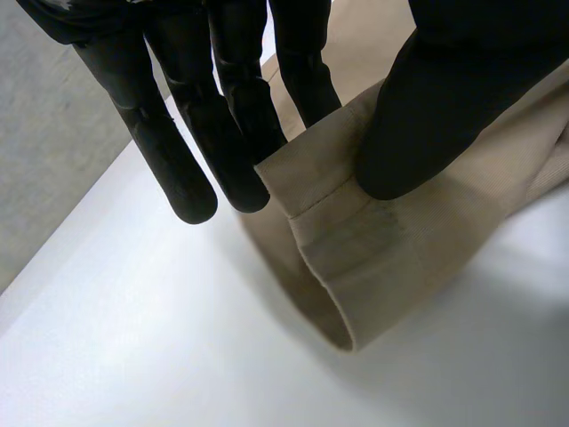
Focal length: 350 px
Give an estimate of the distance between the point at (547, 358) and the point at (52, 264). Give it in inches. I'd say 21.0 in.
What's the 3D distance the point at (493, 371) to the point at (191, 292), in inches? My estimate is 7.0 in.
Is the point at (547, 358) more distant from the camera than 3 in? Yep.
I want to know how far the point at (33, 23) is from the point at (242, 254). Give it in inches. Somewhere around 19.6 in.
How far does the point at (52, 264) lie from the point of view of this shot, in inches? Maybe 18.3 in.
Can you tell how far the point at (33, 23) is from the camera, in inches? Approximately 18.7 in.
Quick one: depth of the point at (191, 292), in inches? Around 9.2 in.
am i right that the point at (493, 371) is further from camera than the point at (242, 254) Nope.
